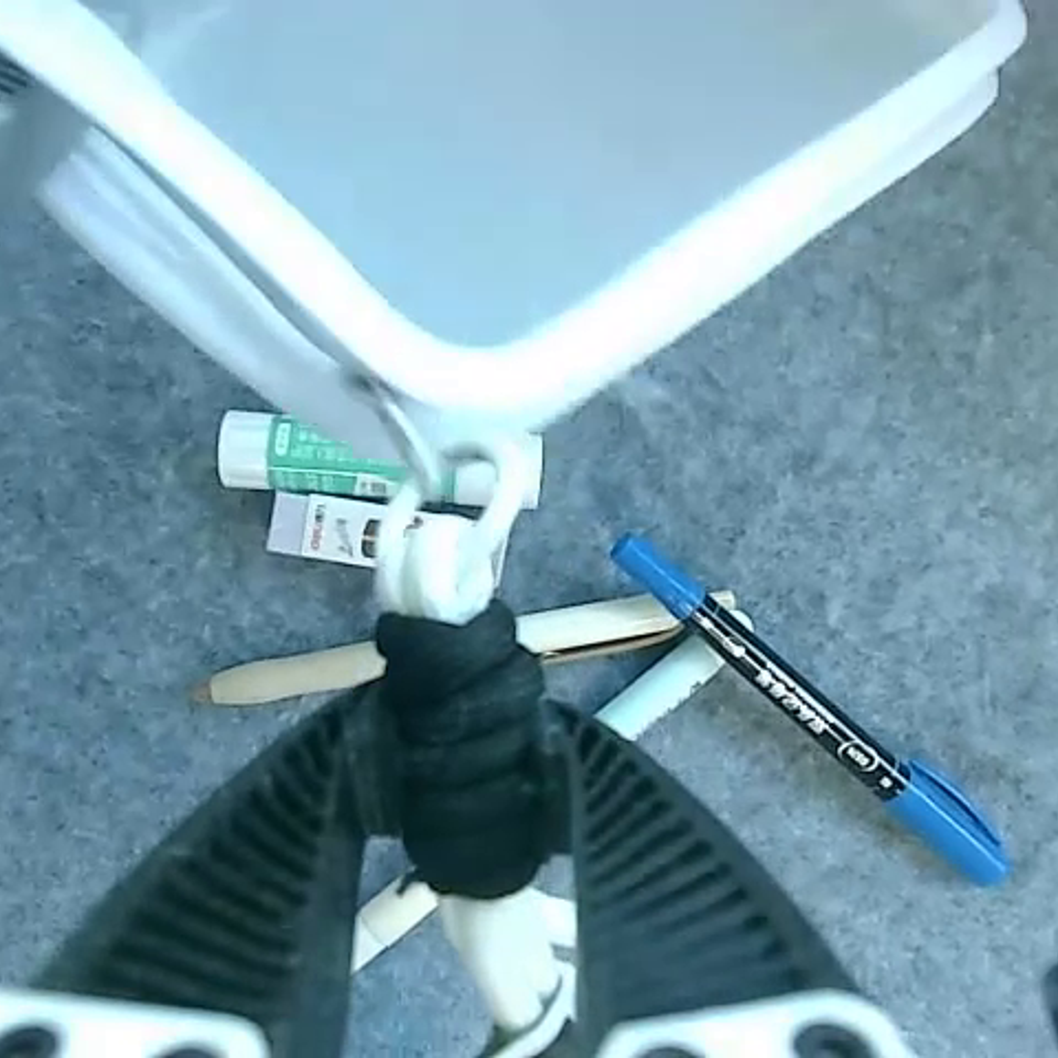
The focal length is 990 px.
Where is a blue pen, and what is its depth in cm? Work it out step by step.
Position in the image: (918, 794)
Edges: (618, 543), (1005, 869)
Size in pixels = sqrt((1005 - 618)^2 + (869 - 543)^2) = 506 px
True size: about 14.1 cm
Depth = focal length * true size / size in pixels = 990 * 14.1 / 506 = 27.6 cm
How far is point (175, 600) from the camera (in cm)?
26.8
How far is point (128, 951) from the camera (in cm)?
8.1
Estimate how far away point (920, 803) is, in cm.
26.6
